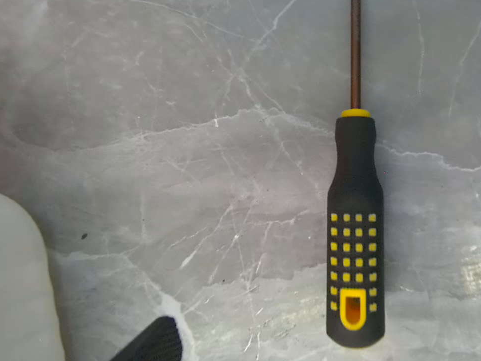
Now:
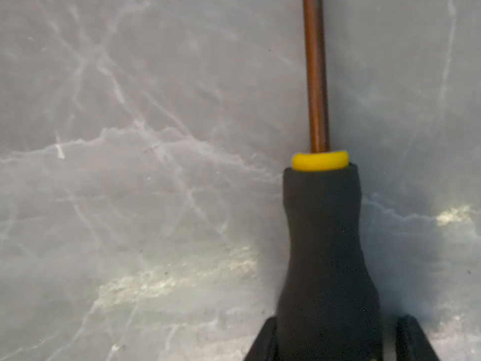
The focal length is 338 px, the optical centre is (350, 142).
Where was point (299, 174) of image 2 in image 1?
[344, 118]
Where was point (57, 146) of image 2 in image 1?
[215, 120]
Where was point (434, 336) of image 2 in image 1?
[423, 228]
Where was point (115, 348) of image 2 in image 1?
[236, 237]
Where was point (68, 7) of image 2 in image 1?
[227, 50]
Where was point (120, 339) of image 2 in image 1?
[239, 231]
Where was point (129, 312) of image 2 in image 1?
[246, 214]
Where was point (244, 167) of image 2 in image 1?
[311, 128]
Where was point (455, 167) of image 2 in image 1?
[429, 124]
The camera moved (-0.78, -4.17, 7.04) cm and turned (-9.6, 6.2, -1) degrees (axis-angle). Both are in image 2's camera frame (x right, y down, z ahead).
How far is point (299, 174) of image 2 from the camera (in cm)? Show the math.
In image 1: (344, 118)
Lens distortion: small
Without the rotation = (344, 118) rotated by (9.6, -6.2, 1) degrees = (307, 59)
Shift in y = 59 - 174 = -115 px
Pixels from centre = 59 - 142 = -83 px
Depth = (focal length * move down - pixels from centre * move ahead) / shift = (338 * (-4.17) - (-83) * 7.04) / (-115) = (-1409.46 - (-584.32)) / (-115) = -825.14 / (-115) = 7.2 cm
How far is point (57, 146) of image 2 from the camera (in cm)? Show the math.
In image 1: (215, 120)
Lens distortion: small
Without the rotation = (215, 120) rotated by (9.6, -6.2, 1) degrees = (167, 56)
Shift in x = 167 - 57 = 110 px
Pixels from centre = 167 - 350 = -183 px
Depth = (focal length * move right - pixels from centre * move ahead) / shift = (338 * (-0.78) - (-183) * 7.04) / 110 = (-263.64 - (-1288.32)) / 110 = 1024.68 / 110 = 9.3 cm
